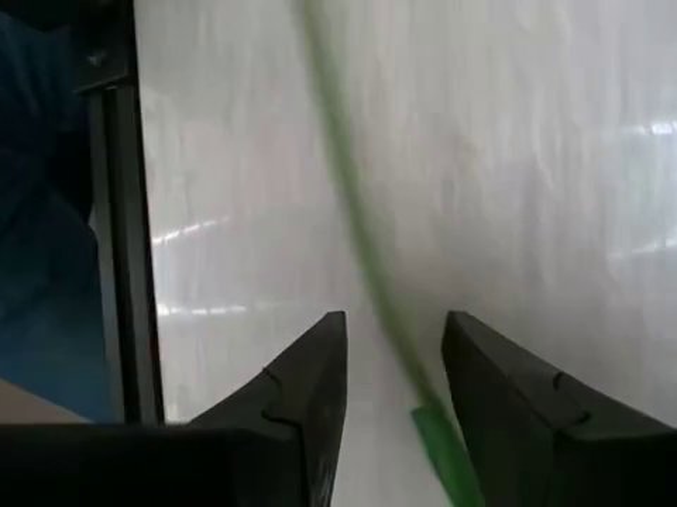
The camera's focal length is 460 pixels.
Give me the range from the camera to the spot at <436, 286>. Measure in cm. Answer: 10.5 cm or so.
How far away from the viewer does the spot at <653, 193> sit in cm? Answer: I'd estimate 8.9 cm.
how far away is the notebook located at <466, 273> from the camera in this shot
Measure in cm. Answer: I can't answer that: there isn't a notebook in the photo.
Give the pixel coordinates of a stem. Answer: <364, 254>
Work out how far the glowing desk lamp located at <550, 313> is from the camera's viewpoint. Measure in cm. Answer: No glowing desk lamp in view, so I can't say.
